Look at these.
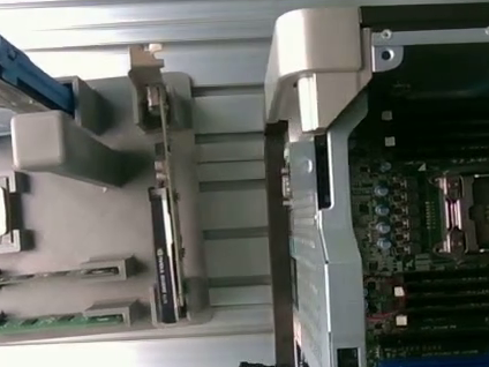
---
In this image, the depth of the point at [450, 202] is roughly 14.0 inches.
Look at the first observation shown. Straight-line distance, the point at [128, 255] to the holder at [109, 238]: 0.8 inches.
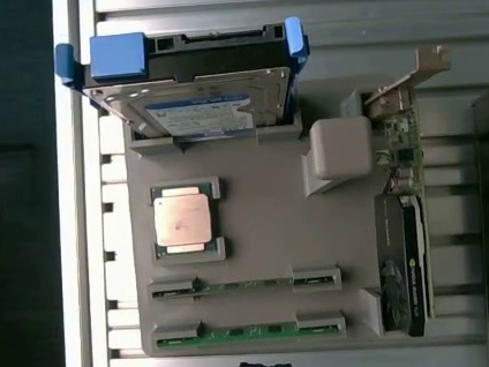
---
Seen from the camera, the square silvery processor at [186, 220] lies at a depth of 13.7 inches.
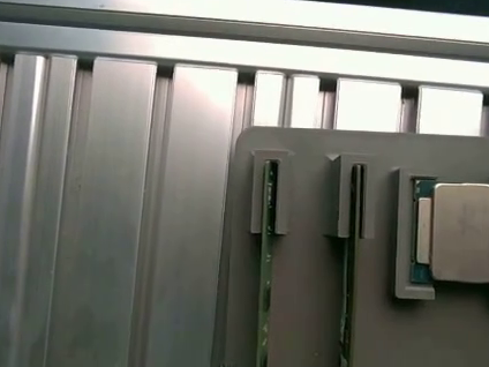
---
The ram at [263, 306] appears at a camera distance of 7.5 inches.
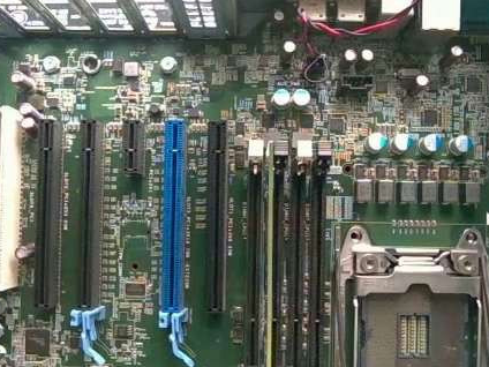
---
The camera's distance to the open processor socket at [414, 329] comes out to 8.5 inches.
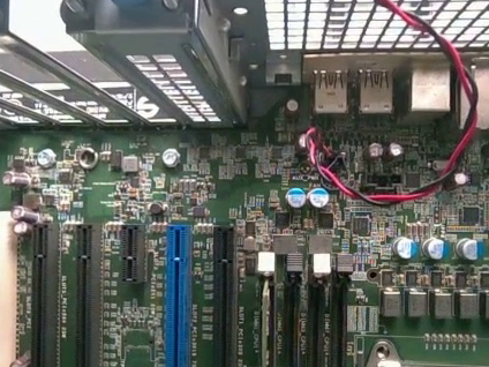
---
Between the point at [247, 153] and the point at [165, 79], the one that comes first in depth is the point at [165, 79].
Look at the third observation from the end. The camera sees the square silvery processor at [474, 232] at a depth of 7.7 inches.
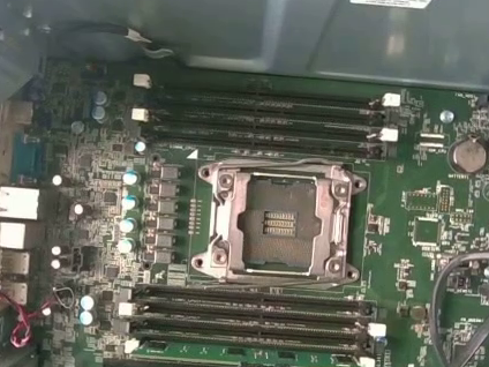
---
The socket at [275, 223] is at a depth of 11.1 inches.
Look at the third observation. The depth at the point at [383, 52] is 9.0 inches.
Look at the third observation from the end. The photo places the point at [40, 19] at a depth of 8.5 inches.
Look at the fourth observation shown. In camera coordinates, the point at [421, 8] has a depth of 7.9 inches.
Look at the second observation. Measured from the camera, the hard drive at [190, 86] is 9.0 inches away.
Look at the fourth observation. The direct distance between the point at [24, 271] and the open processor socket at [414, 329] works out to 7.6 inches.
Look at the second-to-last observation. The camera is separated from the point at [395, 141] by 7.8 inches.
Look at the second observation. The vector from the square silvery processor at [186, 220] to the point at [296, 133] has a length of 4.2 inches.
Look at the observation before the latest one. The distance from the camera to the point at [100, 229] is 8.1 inches.
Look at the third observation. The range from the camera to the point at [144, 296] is 8.5 inches.
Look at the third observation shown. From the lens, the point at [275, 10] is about 8.9 inches away.
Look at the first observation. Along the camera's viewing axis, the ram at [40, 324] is 13.5 inches out.
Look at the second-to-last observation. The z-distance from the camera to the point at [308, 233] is 7.8 inches.
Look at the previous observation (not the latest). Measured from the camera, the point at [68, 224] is 8.2 inches away.
